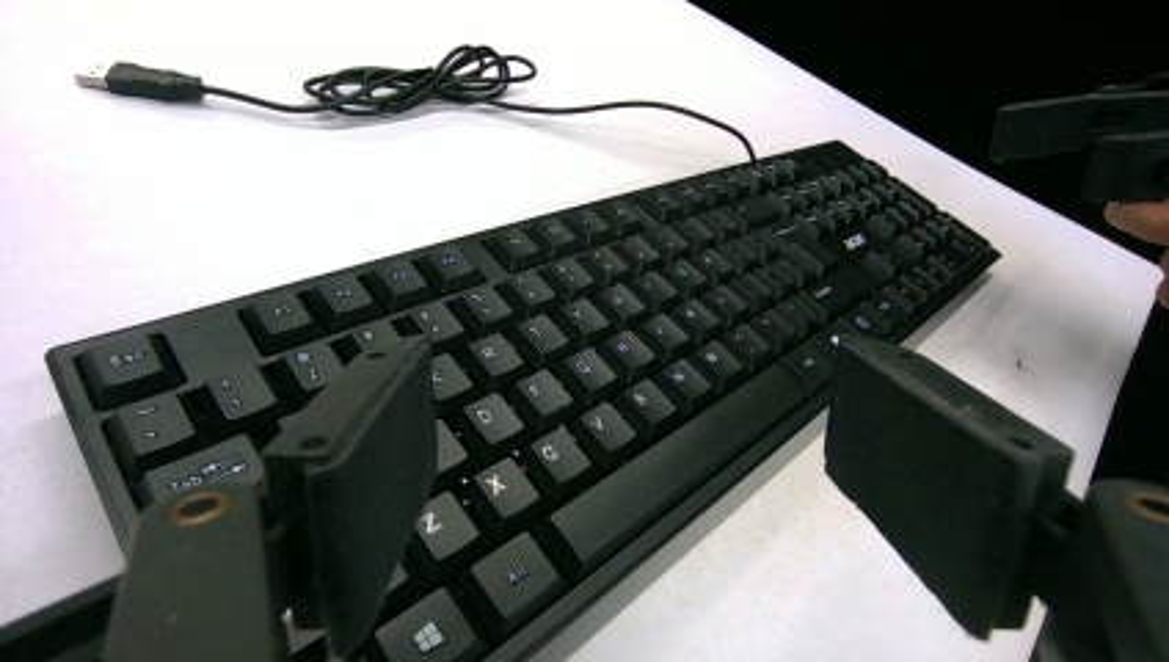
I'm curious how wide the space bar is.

1.6 cm.

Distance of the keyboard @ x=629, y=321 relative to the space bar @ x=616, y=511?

7.6 cm.

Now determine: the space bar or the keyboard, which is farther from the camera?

The keyboard.

